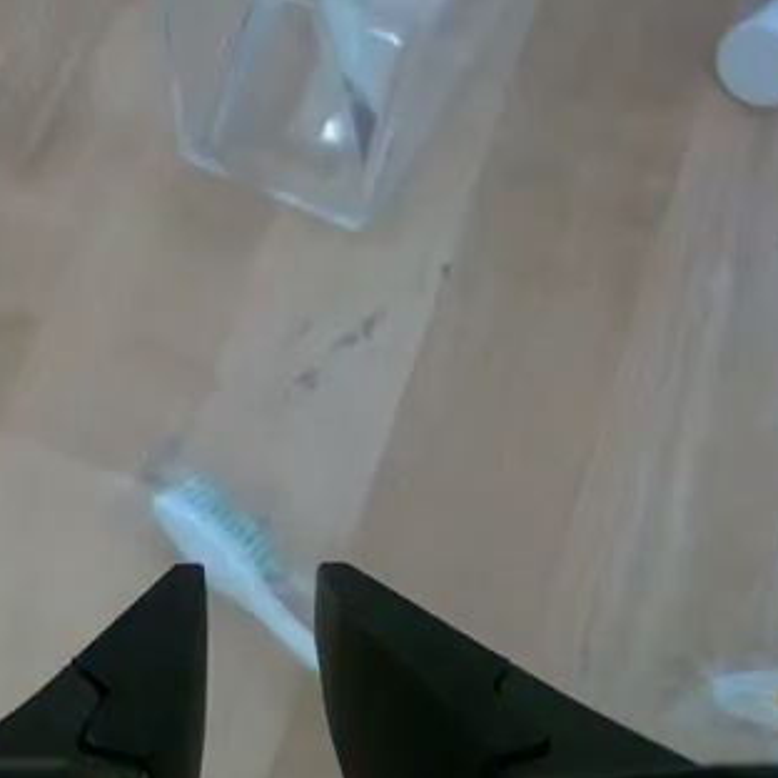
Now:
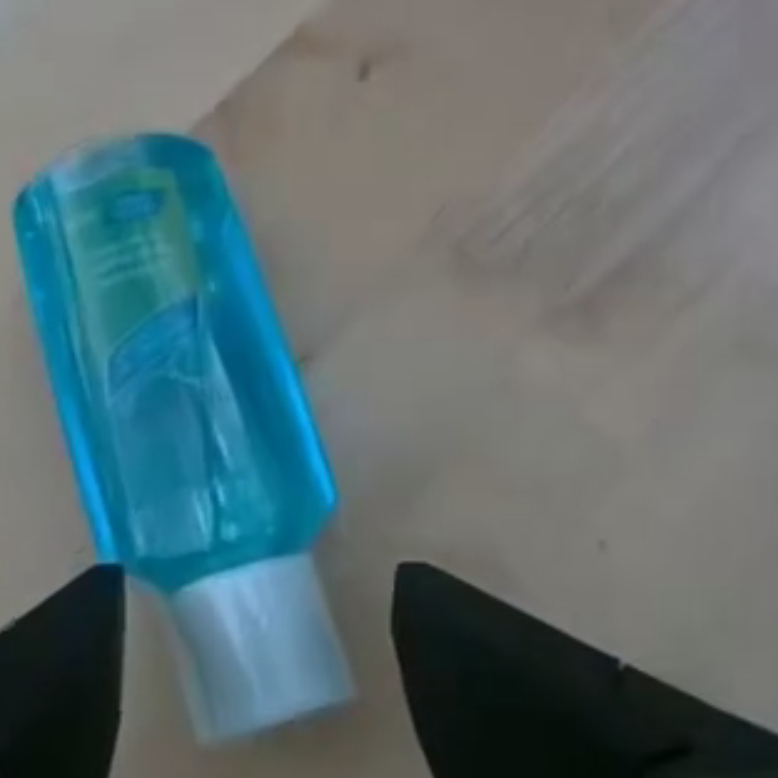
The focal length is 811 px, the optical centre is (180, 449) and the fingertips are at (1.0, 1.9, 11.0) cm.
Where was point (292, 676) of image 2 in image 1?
out of view
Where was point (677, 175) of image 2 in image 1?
[62, 69]
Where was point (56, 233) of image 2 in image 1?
out of view
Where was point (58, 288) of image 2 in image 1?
out of view
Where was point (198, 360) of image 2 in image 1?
out of view
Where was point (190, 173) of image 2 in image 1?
out of view
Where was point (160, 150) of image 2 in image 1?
out of view
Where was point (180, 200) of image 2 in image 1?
out of view
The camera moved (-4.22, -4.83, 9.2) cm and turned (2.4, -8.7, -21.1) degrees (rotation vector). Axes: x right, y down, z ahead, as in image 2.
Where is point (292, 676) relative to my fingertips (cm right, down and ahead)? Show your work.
Same point in image 1: out of view, so can't triangulate
Depth ≈ 10.1 cm
Right of the camera = (x - centre x) × depth / focal length = (292 - 180) × 10.1 / 811 = 1.4 cm
Down from the camera = (y - centre y) × depth / focal length = (676 - 449) × 10.1 / 811 = 2.8 cm
From the fingertips = (right, down, depth) - fingertips = (1.4, 2.8, 10.1) - (1.0, 1.9, 11.0) = (0.4, 0.9, -0.9) cm
Would the fingertips close on that exact spot? yes
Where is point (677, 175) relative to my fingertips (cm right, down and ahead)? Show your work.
Same point in image 1: (62, 69)
Lens distortion: small
Corrected for the turn = (62, 69) rotated by (-2.4, 8.7, 21.1) degrees = (320, 114)
Disparity in x = 320 - 677 = -357 px
Pixels from centre = 320 - 180 = 140 px
Depth = (focal length × move right - pixels from centre × move ahead) / disparity = (811 × (-4.22) - 140 × 9.2) / (-357) = (-3422.42 - 1288) / (-357) = -4710.42 / (-357) = 13.2 cm
Right of the camera = (x - centre x) × depth / focal length = (677 - 180) × 13.2 / 811 = 8.1 cm
Down from the camera = (y - centre y) × depth / focal length = (175 - 449) × 13.2 / 811 = -4.5 cm
From the fingertips = (right, down, depth) - fingertips = (8.1, -4.5, 13.2) - (1.0, 1.9, 11.0) = (7.1, -6.4, 2.2) cm
Would the fingertips close on that exact spot? no
